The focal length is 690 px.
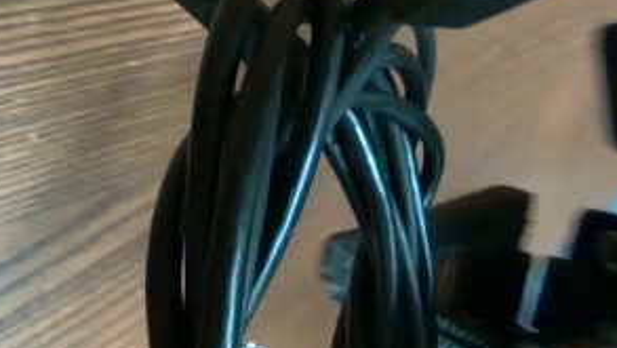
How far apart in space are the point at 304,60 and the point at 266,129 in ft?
0.050

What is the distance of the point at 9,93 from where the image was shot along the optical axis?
19.2cm

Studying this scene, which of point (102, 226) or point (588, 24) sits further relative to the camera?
point (588, 24)

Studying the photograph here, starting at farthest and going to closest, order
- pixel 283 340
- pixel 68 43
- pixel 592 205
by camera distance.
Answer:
pixel 592 205 > pixel 283 340 > pixel 68 43

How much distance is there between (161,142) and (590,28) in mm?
427

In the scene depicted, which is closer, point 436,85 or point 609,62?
point 609,62

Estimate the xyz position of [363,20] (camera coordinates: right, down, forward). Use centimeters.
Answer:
(0.8, -2.4, 10.8)

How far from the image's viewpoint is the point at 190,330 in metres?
0.086

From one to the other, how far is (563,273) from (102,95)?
0.169 metres

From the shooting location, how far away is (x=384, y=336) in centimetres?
13.5

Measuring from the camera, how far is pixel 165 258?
90 millimetres

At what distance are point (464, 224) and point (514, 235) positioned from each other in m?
0.020

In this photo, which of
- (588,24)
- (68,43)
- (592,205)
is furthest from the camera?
(592,205)

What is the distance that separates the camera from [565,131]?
612 mm

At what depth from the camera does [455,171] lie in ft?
1.541

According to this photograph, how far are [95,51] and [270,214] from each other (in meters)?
0.140

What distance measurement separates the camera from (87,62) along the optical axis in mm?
210

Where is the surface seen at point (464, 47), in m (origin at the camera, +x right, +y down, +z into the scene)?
(0.088, -0.073, 0.411)

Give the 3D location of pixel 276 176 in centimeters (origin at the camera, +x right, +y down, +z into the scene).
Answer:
(-0.5, 0.0, 9.6)

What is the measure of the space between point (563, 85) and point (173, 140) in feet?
1.312

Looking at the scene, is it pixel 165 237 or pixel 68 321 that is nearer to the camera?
pixel 165 237

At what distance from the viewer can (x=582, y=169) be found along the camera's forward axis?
0.692 m

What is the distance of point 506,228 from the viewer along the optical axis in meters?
0.250
